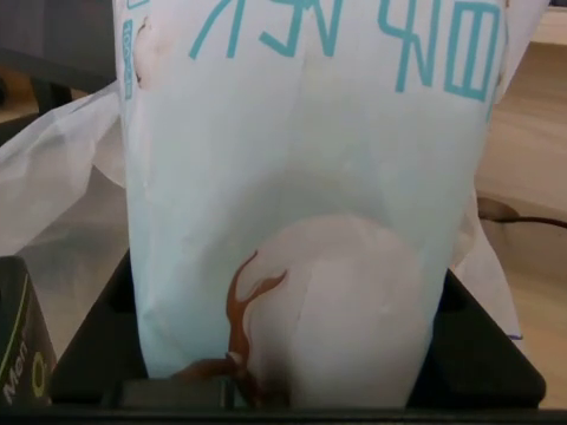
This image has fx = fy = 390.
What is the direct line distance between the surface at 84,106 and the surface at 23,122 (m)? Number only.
0.38
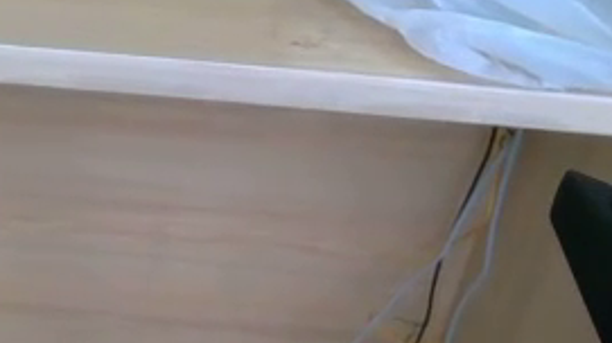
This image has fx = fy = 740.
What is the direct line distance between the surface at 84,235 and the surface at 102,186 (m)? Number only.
0.08
